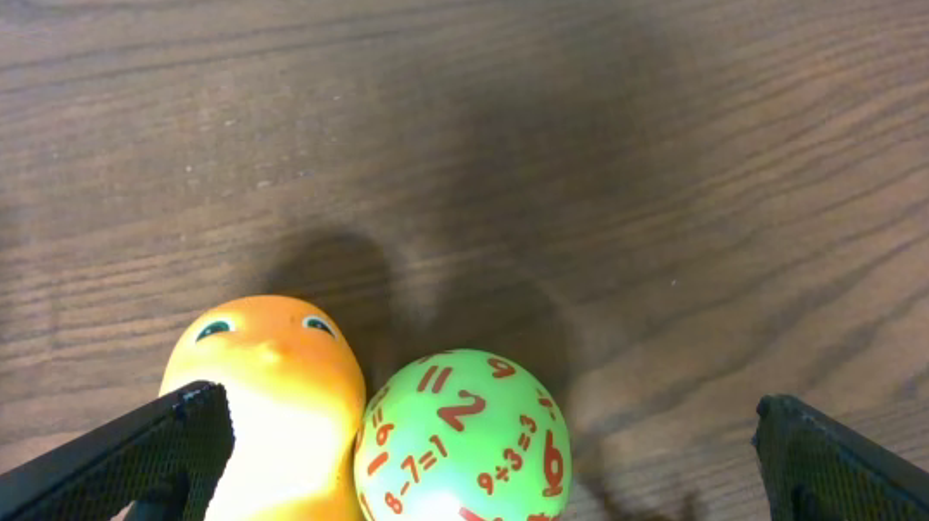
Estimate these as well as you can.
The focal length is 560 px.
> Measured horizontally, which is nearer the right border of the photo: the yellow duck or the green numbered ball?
the green numbered ball
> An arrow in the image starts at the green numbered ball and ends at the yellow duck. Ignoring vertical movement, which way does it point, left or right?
left
